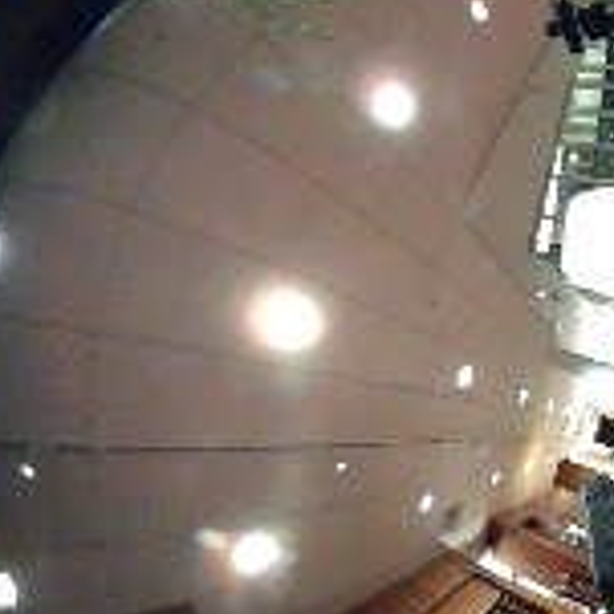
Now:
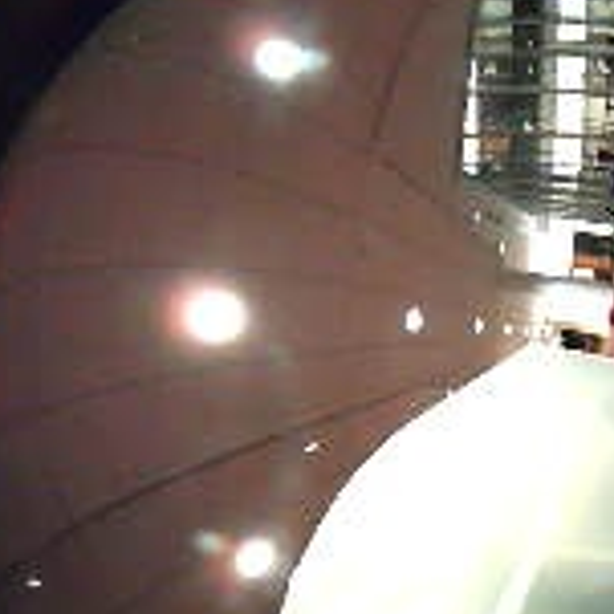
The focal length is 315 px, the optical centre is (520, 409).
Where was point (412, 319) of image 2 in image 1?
[465, 375]
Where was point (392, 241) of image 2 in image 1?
[462, 299]
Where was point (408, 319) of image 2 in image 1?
[462, 374]
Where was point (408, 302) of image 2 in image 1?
[465, 359]
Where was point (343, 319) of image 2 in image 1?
[403, 358]
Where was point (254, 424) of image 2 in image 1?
[297, 429]
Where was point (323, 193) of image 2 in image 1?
[411, 241]
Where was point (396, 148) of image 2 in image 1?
[481, 216]
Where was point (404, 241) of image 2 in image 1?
[472, 302]
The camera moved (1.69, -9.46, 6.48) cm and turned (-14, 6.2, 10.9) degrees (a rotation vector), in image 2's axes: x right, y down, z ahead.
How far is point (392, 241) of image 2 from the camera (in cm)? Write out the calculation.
Same point in image 1: (462, 299)
Lens distortion: too large to triangulate
Estimated depth ≈ 243.0 cm
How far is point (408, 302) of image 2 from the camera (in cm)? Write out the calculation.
Same point in image 1: (465, 359)
Lens distortion: too large to triangulate
Estimated depth ≈ 294.2 cm
